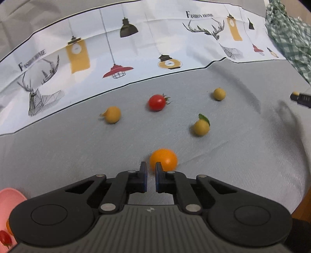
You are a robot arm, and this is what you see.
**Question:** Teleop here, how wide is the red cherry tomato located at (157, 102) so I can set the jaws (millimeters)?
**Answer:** 34

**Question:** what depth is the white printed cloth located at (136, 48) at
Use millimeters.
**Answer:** 384

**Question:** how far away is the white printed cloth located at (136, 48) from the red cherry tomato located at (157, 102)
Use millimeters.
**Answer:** 237

